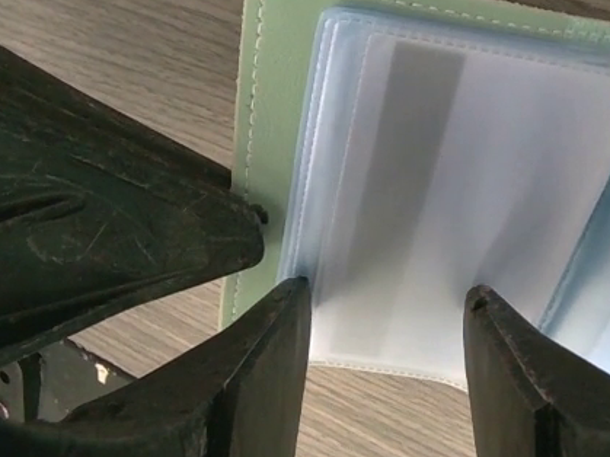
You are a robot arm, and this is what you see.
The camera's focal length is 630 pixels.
Can you tell how far pixel (351,229) is from the camera? I need it in m. Roughly is fine. Tell me briefly.
Answer:
Around 0.14 metres.
Can you tell how far pixel (508,242) is from the camera? I need it in m. Roughly is fine. Tell me briefly.
Answer:
That's 0.14 metres.
what depth is pixel (8,389) at
I need it in m. Roughly is fine. Tell me briefly.
Answer:
Estimated at 0.29 metres.
